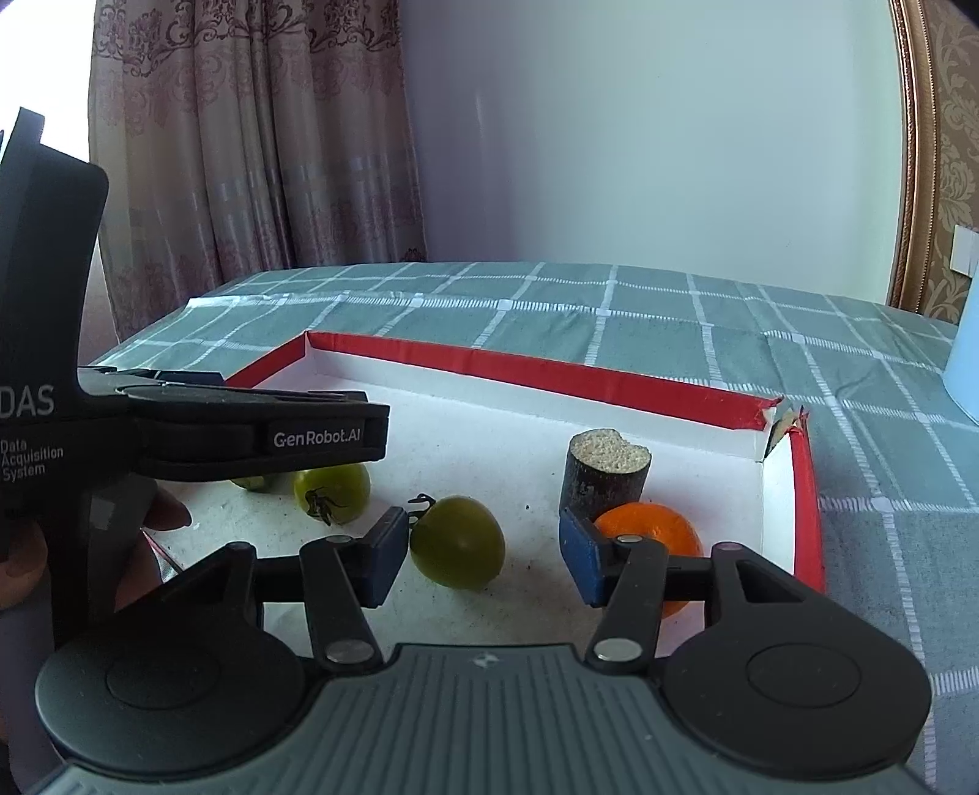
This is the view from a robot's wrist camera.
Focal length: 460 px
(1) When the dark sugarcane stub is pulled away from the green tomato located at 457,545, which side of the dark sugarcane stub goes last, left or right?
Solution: left
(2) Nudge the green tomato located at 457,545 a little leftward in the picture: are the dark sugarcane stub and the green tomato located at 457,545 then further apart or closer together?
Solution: further apart
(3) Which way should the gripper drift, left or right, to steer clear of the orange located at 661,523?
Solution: left
